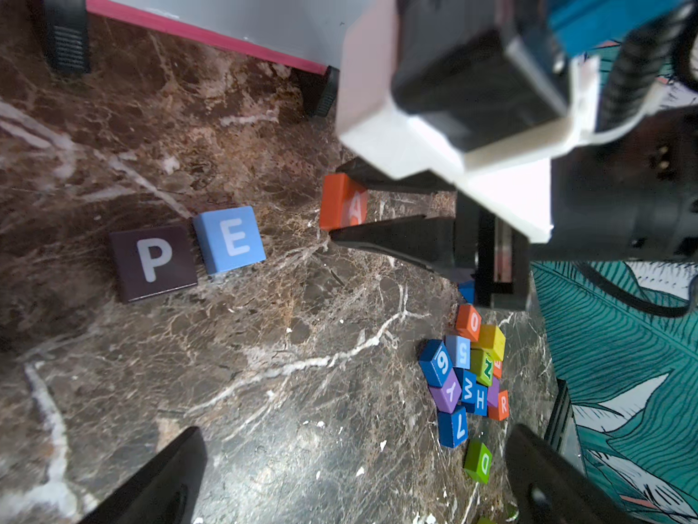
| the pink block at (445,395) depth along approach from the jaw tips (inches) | 5.8 |
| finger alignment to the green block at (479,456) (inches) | 5.2 right / 8.9 down |
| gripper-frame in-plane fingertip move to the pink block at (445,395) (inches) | 3.5 right / 5.8 down |
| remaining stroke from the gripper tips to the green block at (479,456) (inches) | 5.6 |
